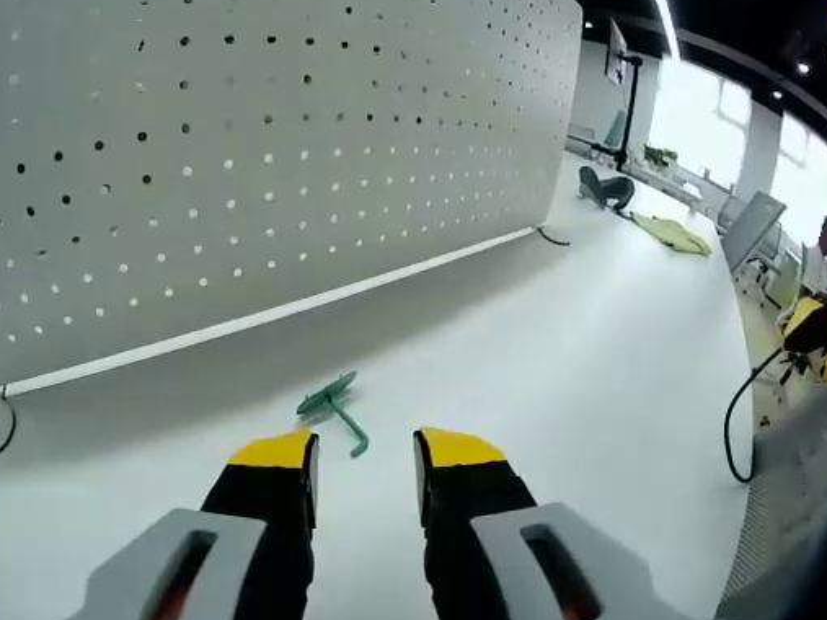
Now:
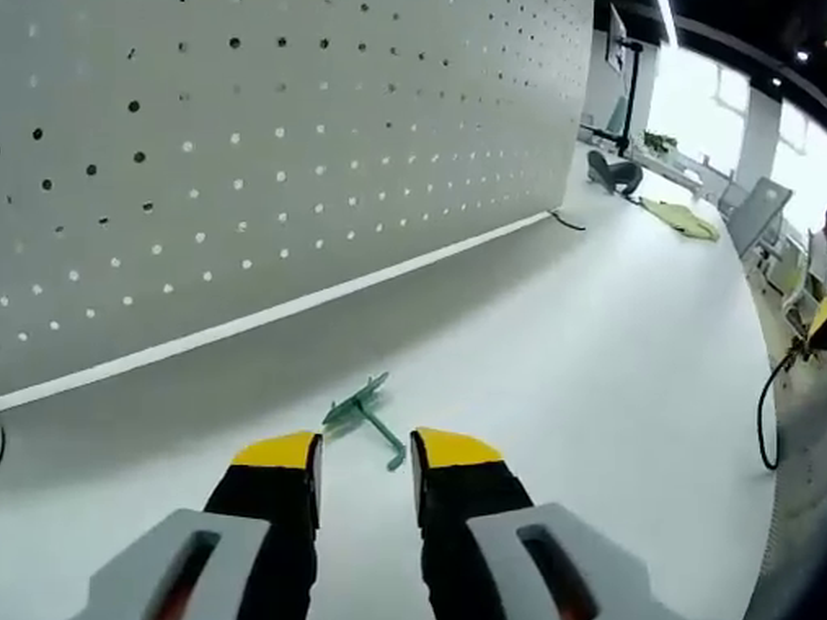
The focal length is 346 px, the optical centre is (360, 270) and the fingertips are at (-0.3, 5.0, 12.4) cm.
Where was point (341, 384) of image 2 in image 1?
[317, 381]
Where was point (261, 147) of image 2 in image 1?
[253, 170]
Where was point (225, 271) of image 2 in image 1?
[219, 278]
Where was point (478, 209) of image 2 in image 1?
[457, 226]
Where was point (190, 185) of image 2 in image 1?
[189, 205]
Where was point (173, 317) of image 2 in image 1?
[173, 317]
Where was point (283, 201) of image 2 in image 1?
[270, 218]
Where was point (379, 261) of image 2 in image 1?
[359, 273]
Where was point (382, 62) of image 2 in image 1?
[365, 92]
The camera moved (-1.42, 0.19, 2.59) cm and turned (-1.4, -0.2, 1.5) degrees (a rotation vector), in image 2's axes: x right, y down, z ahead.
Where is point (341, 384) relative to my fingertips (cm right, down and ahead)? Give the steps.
Match in image 1: (317, 381)
Lens distortion: small
Without the rotation = (317, 381) rotated by (1.4, 0.2, -1.5) degrees = (321, 373)
Disparity in x = 321 − 341 = -20 px
Pixels from centre = 321 − 360 = -39 px
Depth = (focal length × move right − pixels from centre × move ahead) ÷ disparity = (346 × (-1.42) − (-39) × 2.59) ÷ (-20) = (-491.32 − (-101.01)) ÷ (-20) = -390.31 ÷ (-20) = 19.5 cm
Right of the camera ≈ -1.1 cm
Down from the camera ≈ 6.7 cm
Offset = (right, down, depth) − fingertips = (-1.1, 6.7, 19.5) − (-0.3, 5.0, 12.4) = (-0.8, 1.7, 7.1) cm
If I closed now, would that point be between the fingertips? no
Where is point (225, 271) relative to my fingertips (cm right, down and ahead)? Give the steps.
Match in image 1: (219, 278)
Lens distortion: small
Without the rotation = (219, 278) rotated by (1.4, 0.2, -1.5) degrees = (221, 273)
Disparity in x = 221 − 225 = -4 px, too small to triangulate
Depth by eye ≈ 19.8 cm
Right of the camera ≈ -8.1 cm
Down from the camera ≈ 0.1 cm
Offset = (right, down, depth) − fingertips = (-8.1, 0.1, 19.8) − (-0.3, 5.0, 12.4) = (-7.8, -4.9, 7.4) cm
If I closed now, would that point be between the fingertips? no
